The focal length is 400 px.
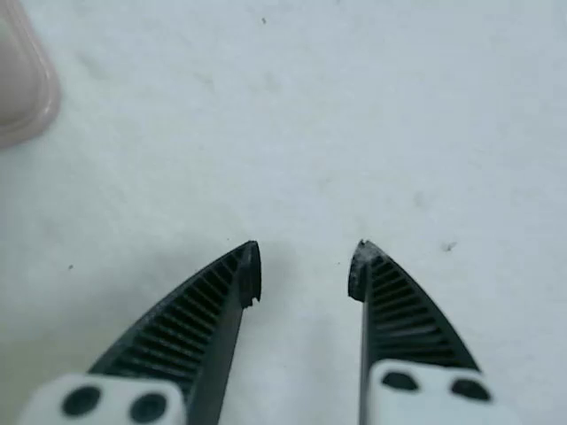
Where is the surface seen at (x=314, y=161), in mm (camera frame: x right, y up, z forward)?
(10, 24, 187)

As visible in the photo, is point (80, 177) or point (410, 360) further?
point (80, 177)

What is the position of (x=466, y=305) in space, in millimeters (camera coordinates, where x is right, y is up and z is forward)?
(84, -44, 193)

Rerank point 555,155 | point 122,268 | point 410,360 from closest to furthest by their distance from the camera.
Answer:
1. point 410,360
2. point 122,268
3. point 555,155

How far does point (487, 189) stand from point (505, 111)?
0.047m

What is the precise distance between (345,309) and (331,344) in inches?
0.65

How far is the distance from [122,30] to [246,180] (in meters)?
0.086

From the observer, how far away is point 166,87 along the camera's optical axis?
0.177m

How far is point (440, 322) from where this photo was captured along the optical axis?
9.8 cm

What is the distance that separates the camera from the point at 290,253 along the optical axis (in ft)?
0.580

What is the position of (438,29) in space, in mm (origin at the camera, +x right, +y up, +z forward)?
(79, 99, 216)

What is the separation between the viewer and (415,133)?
202 millimetres

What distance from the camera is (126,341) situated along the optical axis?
3.61 inches

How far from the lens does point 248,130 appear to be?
0.182 m

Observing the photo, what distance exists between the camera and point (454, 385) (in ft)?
0.262

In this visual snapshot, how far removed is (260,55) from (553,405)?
22.1cm

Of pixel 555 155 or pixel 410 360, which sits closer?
pixel 410 360

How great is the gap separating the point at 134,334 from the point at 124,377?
1.4 centimetres

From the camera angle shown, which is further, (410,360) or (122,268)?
(122,268)

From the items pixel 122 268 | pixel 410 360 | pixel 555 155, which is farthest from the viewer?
pixel 555 155

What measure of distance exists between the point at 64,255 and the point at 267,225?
0.081m

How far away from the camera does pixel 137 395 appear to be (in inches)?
2.95

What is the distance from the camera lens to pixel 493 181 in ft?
0.683
